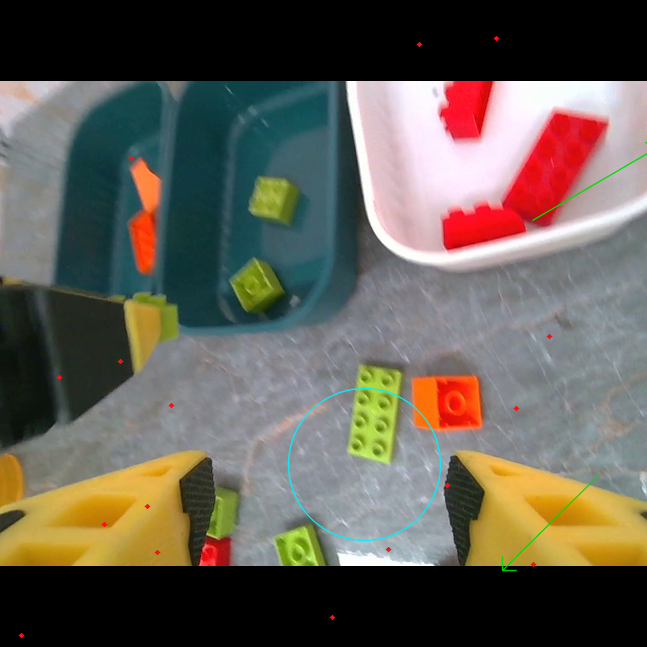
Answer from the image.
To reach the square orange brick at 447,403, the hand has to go right.
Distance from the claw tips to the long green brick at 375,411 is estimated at 189mm.
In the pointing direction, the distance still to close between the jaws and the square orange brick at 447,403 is 127mm.
